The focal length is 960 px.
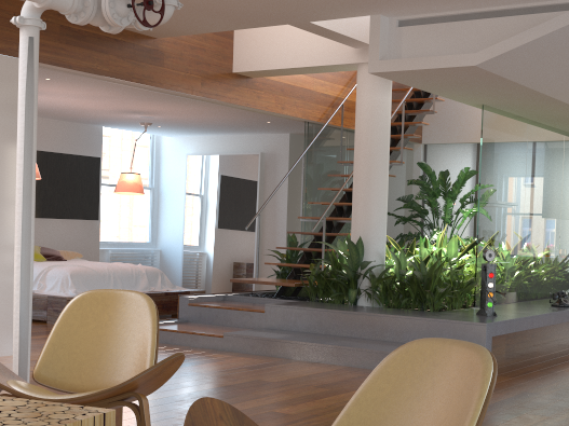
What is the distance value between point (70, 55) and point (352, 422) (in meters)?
5.65

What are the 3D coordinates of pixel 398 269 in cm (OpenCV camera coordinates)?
(104, 51, 871)

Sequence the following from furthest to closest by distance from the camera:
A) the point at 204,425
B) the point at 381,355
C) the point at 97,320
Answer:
the point at 381,355 > the point at 97,320 > the point at 204,425

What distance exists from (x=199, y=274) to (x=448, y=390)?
11.2 meters

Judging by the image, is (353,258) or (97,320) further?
(353,258)

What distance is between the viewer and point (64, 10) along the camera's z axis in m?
5.30

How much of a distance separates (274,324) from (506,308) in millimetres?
2205

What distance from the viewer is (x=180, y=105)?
1046 cm

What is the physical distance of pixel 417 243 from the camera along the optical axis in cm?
1311

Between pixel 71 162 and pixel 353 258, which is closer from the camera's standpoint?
pixel 353 258

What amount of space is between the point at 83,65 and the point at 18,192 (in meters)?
2.81

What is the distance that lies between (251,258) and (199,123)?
6.89ft

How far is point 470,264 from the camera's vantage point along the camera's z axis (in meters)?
9.46

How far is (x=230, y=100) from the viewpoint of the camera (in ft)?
31.3

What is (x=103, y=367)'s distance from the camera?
13.9ft

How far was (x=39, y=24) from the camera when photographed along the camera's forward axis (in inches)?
211

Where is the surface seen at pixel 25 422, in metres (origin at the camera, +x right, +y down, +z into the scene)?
(-0.68, 0.55, 2.48)

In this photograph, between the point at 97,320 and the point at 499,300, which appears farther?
the point at 499,300

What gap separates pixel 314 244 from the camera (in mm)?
10145

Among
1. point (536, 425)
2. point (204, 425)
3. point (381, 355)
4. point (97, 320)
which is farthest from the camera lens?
point (381, 355)

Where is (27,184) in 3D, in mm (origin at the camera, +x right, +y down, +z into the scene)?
(-1446, -156, 5417)

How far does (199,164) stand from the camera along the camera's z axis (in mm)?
13812

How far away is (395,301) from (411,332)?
2.93 feet
